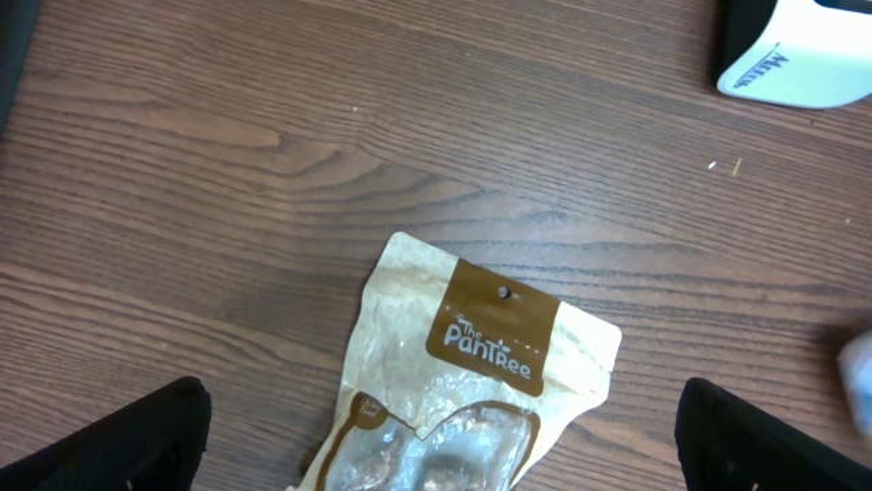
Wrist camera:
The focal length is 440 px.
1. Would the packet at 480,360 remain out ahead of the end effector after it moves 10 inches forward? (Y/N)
N
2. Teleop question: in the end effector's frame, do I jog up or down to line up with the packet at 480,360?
down
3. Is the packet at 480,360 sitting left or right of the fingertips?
right
